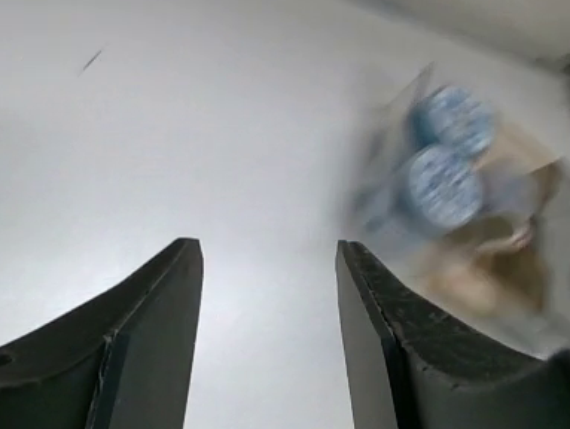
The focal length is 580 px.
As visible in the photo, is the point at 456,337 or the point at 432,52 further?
the point at 432,52

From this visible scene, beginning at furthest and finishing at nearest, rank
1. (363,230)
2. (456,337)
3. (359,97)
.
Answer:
(359,97) → (363,230) → (456,337)

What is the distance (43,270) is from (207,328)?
0.352 feet

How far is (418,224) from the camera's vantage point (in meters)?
0.426

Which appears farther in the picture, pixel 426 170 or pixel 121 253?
pixel 426 170

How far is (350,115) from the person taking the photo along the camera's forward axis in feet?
1.680

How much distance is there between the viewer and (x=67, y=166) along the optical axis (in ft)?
1.204

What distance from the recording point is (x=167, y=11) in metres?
0.446

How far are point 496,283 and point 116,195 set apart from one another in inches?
11.25

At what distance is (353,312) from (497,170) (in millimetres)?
438

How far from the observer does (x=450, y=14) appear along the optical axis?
0.639 meters

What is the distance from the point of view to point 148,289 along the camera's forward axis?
0.350 feet

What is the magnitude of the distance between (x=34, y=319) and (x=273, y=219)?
0.177m

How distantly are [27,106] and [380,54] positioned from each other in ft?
1.097

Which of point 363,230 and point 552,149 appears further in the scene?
point 552,149

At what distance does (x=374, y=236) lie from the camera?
462 mm

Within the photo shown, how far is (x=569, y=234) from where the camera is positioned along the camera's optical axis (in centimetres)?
57.4

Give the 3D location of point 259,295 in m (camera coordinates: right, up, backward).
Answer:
(-0.017, -0.056, -0.409)

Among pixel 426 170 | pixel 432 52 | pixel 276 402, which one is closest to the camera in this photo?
pixel 276 402

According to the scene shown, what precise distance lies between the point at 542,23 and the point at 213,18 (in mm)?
418

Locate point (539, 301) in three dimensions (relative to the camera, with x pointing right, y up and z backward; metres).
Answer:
(0.202, -0.069, -0.461)

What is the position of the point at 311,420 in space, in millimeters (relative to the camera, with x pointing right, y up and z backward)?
(18, -139, -399)

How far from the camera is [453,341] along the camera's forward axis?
0.082 meters
